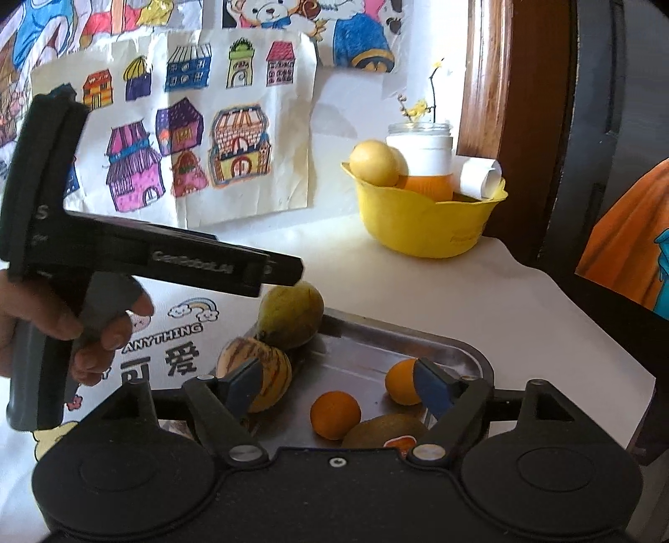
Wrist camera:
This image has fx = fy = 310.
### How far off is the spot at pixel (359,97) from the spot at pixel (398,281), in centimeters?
27.2 centimeters

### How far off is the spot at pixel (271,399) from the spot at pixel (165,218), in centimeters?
28.4 centimeters

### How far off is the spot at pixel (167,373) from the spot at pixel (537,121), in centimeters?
59.8 centimeters

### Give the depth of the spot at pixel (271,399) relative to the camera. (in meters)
0.197 meters

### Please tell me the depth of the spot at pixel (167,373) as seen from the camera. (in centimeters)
23.0 centimeters

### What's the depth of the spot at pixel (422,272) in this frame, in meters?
0.362 meters

